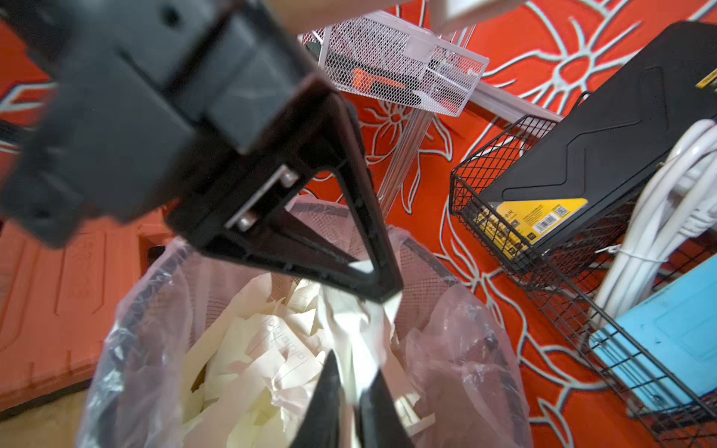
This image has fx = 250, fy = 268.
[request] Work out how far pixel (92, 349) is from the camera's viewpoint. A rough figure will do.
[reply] 11 in.
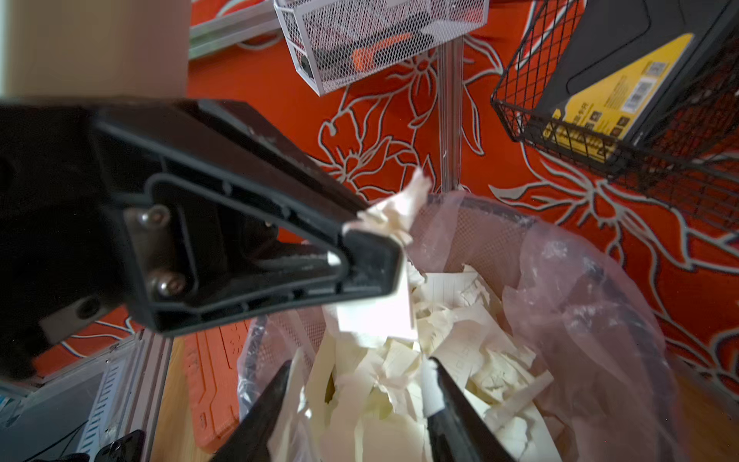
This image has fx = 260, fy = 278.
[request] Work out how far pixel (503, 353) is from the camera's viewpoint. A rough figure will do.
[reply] 8 in.
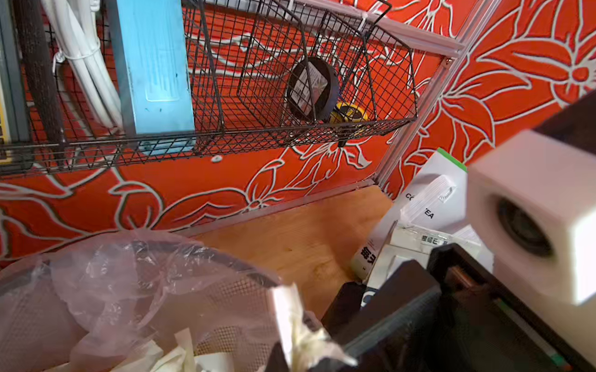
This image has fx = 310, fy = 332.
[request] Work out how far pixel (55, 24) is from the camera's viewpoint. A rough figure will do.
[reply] 8 in.
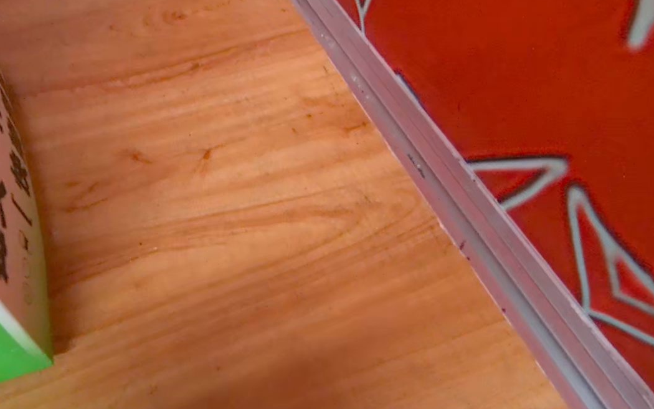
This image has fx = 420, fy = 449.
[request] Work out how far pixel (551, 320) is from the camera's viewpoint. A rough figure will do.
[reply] 11 in.
